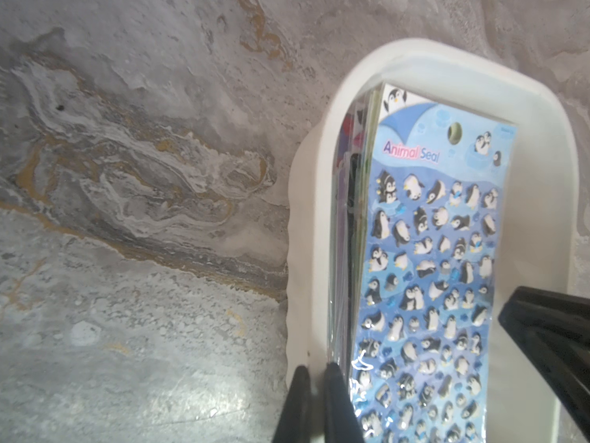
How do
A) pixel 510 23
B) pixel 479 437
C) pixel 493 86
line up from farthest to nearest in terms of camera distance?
pixel 510 23
pixel 479 437
pixel 493 86

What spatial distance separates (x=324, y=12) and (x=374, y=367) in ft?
0.56

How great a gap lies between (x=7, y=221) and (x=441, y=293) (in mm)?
180

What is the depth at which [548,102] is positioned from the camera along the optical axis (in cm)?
11.1

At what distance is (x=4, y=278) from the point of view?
111mm

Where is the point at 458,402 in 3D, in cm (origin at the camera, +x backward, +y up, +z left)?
(-12.5, -8.5, -8.2)

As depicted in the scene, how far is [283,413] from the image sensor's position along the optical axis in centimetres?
7.0

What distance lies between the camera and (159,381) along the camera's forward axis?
0.13 m

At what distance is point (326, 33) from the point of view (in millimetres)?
148

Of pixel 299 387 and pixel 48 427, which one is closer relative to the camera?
pixel 299 387

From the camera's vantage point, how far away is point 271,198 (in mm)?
144

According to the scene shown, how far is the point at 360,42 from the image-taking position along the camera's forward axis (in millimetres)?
155

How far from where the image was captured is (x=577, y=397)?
92 mm

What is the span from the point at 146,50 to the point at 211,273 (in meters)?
0.10

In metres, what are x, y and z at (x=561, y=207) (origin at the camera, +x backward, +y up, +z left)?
(-0.120, 0.006, -0.133)

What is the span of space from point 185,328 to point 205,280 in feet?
0.07

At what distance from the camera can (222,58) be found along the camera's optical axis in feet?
0.43

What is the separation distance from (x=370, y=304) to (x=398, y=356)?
0.03m

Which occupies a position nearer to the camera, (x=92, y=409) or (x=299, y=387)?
(x=299, y=387)

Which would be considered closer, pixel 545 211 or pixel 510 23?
pixel 545 211

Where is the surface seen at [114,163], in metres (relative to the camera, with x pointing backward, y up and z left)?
(-0.120, 0.023, 0.076)

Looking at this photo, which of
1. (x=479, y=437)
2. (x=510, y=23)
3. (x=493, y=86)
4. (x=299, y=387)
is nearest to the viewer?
(x=299, y=387)

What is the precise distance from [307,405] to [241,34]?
0.15 meters
